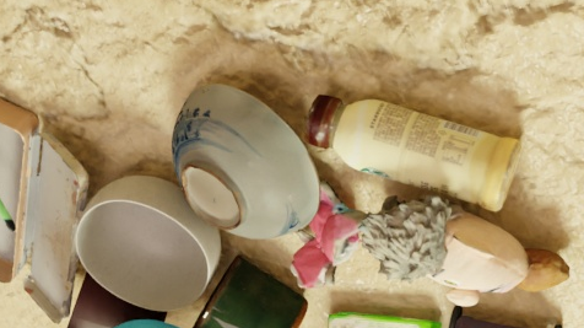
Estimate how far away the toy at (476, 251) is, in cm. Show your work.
Endpoints: (366, 215), (551, 287)
Physical size ≈ 15.9 cm
Size in the image = √((551 − 366)² + (287 − 215)²) = 199 px
Focal length ≈ 1130 px
Depth = focal length × physical size ÷ size in the image = 1130 × 15.9 ÷ 199 = 90.3 cm
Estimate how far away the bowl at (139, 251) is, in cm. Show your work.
Endpoints: (74, 243), (221, 243)
Physical size ≈ 13.5 cm
Size in the image = 221 − 74 = 147 px
Depth = focal length × physical size ÷ size in the image = 1130 × 13.5 ÷ 147 = 103.8 cm
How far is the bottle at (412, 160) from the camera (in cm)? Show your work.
Endpoints: (308, 118), (512, 177)
Physical size ≈ 16.4 cm
Size in the image = √((512 − 308)² + (177 − 118)²) = 212 px
Depth = focal length × physical size ÷ size in the image = 1130 × 16.4 ÷ 212 = 87.4 cm
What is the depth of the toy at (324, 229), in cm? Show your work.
Endpoints: (339, 198), (302, 288)
Physical size ≈ 8.4 cm
Size in the image = √((339 − 302)² + (288 − 198)²) = 97 px
Depth = focal length × physical size ÷ size in the image = 1130 × 8.4 ÷ 97 = 97.9 cm
